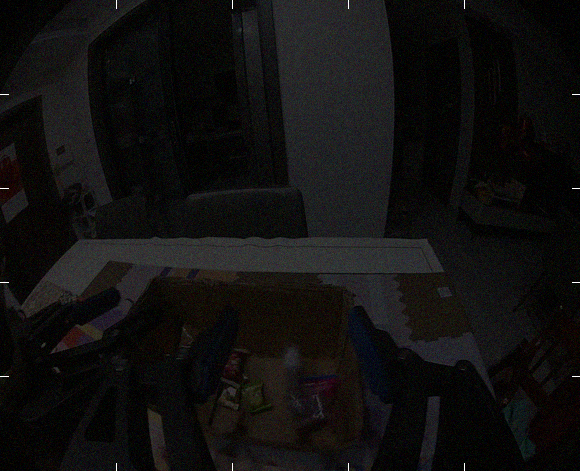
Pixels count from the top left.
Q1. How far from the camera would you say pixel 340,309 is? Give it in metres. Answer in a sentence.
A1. That's 0.22 m.

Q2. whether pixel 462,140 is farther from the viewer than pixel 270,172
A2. yes

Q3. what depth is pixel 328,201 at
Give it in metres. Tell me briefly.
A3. Approximately 1.30 m.

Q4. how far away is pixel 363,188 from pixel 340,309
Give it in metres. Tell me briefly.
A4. Estimated: 1.14 m.

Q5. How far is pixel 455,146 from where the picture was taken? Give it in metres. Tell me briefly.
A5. 1.81 m from the camera.

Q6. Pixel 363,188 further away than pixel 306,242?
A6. yes

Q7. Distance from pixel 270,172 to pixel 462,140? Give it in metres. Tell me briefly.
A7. Looks like 2.03 m.

